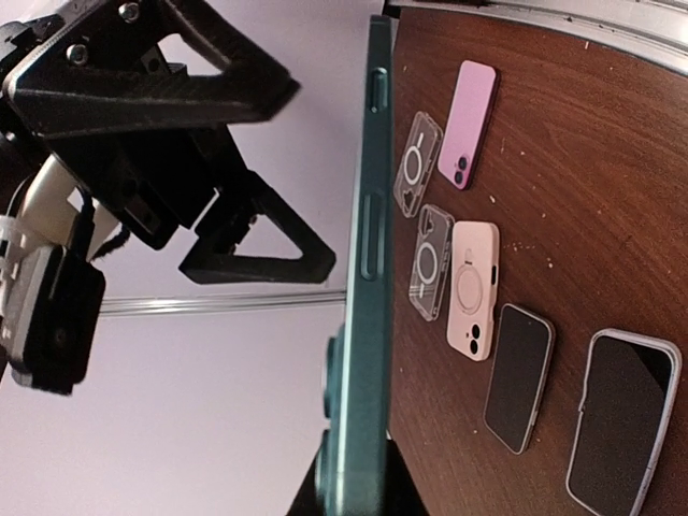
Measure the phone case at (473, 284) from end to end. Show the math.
True size: about 15.1 cm
Opposite edges: (470, 357), (477, 221)
Apparent size = sqrt((477 - 470)^2 + (357 - 221)^2) = 136 px
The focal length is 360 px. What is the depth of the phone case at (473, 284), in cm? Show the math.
Distance from the camera = focal length * true size / apparent size = 360 * 15.1 / 136 = 40.0 cm
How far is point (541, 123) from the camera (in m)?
0.275
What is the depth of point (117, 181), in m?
0.117
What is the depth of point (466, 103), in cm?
36.9
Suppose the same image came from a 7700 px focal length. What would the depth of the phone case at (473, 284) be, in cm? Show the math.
Distance from the camera = focal length * true size / apparent size = 7700 * 15.1 / 136 = 854.9 cm
